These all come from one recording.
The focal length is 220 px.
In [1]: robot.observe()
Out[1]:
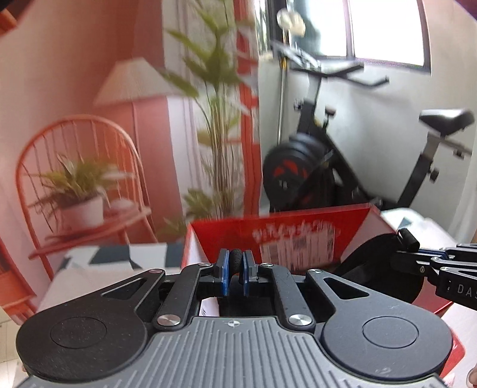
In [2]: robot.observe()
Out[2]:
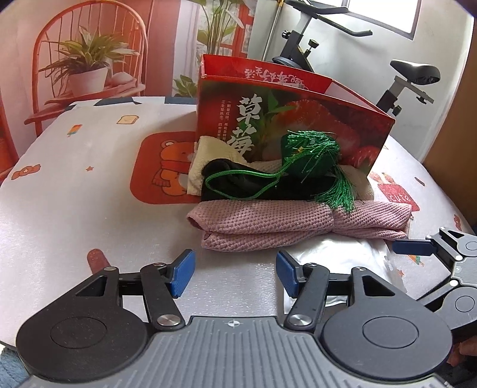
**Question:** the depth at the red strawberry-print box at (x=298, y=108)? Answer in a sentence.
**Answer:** I'd say 0.256 meters.

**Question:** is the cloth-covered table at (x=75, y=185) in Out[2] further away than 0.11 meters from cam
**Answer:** Yep

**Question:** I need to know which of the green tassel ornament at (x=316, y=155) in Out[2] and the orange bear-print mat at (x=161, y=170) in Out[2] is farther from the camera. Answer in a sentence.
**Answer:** The orange bear-print mat is more distant.

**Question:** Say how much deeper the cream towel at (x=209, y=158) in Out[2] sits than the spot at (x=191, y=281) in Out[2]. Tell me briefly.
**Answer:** 0.064 meters, approximately.

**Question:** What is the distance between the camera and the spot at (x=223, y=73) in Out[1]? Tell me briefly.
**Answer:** Approximately 0.689 meters.

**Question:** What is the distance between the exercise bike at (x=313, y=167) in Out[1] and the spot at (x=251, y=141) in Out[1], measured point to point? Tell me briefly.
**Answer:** 0.346 meters or so.

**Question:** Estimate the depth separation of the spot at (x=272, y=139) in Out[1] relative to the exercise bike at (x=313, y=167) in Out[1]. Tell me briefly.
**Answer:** Around 0.372 meters, I think.

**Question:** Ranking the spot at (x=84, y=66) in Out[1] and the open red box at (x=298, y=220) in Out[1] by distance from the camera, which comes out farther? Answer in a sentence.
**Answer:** It would be the spot at (x=84, y=66) in Out[1].

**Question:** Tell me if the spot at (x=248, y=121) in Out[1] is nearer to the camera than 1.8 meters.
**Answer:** Yep

